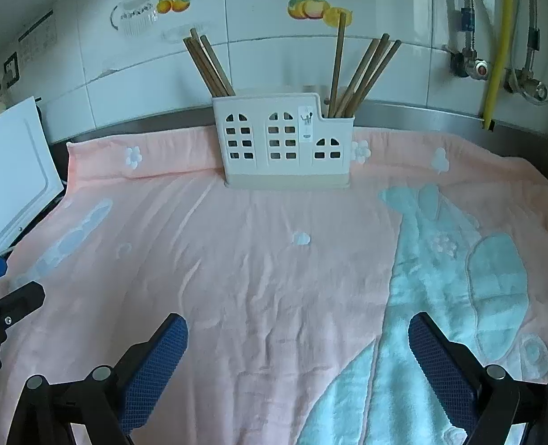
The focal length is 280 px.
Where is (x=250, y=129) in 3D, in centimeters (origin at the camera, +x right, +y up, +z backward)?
(-3.4, 12.7, -36.1)

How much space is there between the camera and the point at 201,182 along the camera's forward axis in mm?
448

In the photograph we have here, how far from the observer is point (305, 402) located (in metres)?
0.164

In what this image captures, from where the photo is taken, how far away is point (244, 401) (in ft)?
0.551

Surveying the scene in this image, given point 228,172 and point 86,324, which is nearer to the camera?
point 86,324

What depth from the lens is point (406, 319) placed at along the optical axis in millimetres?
209

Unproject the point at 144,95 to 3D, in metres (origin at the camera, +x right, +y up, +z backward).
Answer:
(-0.250, 0.244, -0.444)

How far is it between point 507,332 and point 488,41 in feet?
1.480

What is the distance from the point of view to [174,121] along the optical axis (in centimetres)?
44.9

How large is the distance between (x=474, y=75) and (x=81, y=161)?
73.2cm

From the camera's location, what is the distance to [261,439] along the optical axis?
143 millimetres

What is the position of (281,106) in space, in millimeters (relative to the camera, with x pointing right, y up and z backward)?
(7, 150, -332)

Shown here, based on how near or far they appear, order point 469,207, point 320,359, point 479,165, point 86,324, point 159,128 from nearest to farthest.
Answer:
point 320,359, point 86,324, point 469,207, point 479,165, point 159,128

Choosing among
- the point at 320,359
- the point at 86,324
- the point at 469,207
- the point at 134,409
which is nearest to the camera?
the point at 134,409

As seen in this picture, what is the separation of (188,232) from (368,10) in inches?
16.59

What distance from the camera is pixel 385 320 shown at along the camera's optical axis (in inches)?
8.34

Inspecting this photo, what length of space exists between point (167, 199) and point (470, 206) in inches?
18.43

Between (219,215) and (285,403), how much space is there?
0.255 meters

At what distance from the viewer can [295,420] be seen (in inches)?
6.05

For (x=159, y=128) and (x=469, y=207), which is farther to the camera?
(x=159, y=128)

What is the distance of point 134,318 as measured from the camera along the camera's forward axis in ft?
0.768

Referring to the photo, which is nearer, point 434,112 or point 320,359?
point 320,359

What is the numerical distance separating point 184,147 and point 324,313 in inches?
14.51
